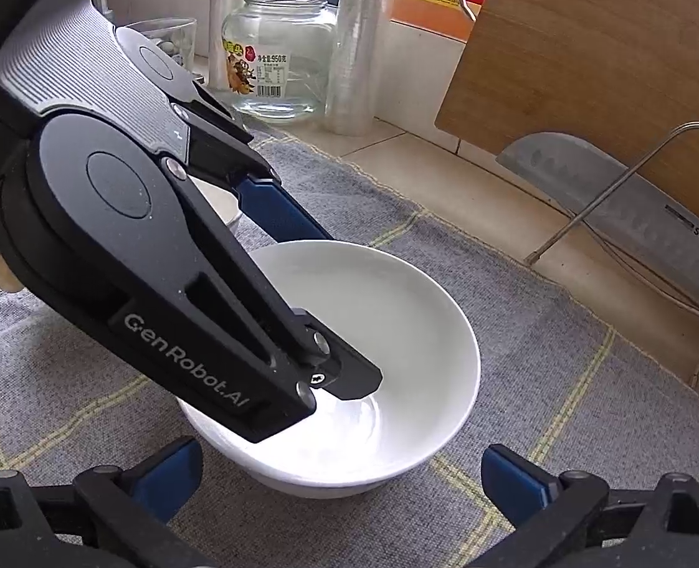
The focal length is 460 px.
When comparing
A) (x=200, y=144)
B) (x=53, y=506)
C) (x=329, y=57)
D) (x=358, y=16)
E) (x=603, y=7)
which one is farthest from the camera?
(x=329, y=57)

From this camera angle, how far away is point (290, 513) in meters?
0.16

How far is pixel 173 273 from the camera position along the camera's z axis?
83mm

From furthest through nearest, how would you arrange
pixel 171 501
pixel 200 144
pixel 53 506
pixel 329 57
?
pixel 329 57 > pixel 200 144 > pixel 171 501 > pixel 53 506

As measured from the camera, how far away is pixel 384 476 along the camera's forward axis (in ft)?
0.40

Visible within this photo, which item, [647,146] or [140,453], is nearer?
[140,453]

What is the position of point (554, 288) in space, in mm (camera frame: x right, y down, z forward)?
(134, 0, 284)

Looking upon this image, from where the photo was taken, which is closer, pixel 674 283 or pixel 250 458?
pixel 250 458

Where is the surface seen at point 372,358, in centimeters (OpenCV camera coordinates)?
(1.0, 3.2, 20.0)

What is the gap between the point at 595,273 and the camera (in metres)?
0.31

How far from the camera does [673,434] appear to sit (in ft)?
0.69

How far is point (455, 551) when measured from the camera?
157 mm

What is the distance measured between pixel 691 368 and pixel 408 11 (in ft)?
1.26

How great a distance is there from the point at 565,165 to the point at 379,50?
0.644 feet

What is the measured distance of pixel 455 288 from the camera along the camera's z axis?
0.27 metres

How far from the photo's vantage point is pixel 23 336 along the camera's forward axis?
0.20m

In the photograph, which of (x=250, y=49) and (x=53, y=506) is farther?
(x=250, y=49)

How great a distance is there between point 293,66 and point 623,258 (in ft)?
1.09

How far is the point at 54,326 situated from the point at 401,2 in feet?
1.30

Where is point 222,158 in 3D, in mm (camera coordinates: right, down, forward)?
(-47, -48, 166)

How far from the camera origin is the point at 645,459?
0.645ft

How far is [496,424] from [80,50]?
0.22 meters

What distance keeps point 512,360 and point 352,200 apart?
0.15 meters
